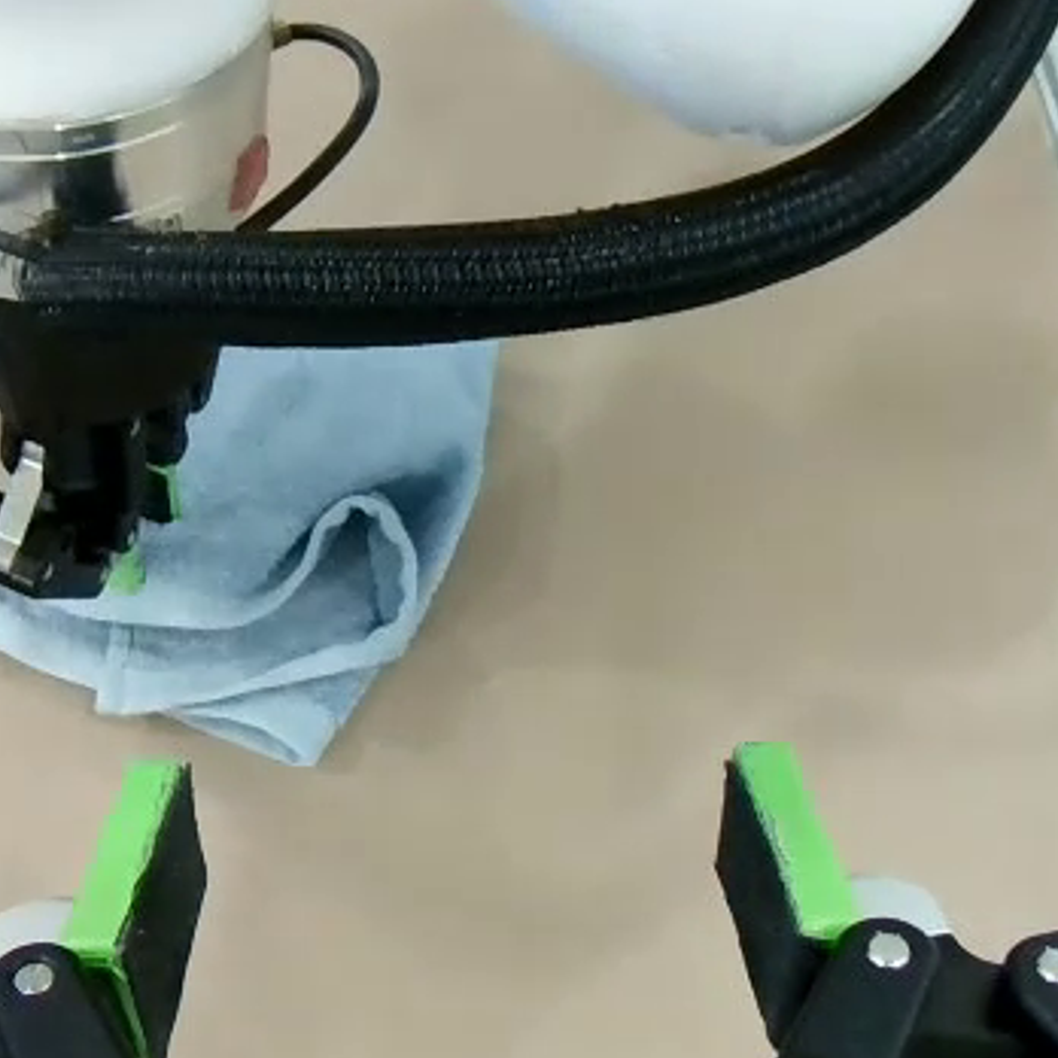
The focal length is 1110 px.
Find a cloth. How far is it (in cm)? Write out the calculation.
Location: (329, 475)
Opposite edges: (97, 703), (492, 373)
Apparent span = sqrt((492 - 97)^2 + (703 - 373)^2) = 515 px
Physical span: about 20.4 cm
Depth = focal length * physical span / apparent span = 1110 * 20.4 / 515 = 44.0 cm
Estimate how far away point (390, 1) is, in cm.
59.8
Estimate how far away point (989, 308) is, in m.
0.495
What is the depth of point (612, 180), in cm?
52.8
